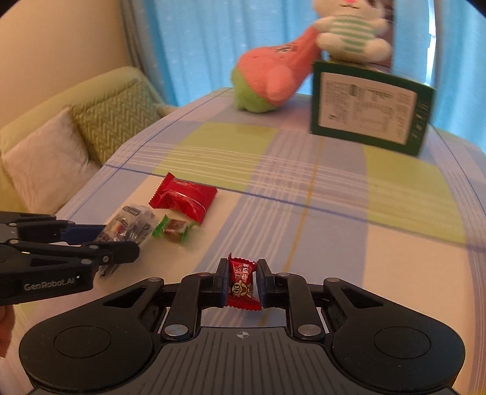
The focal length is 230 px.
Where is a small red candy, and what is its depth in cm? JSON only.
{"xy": [242, 284], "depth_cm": 12.5}
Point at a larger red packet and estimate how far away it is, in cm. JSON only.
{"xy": [185, 196], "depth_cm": 23.6}
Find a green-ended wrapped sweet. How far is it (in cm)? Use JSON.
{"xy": [173, 229], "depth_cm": 21.8}
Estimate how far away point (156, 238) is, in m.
0.229
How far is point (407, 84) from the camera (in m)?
0.231
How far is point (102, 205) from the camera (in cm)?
27.8
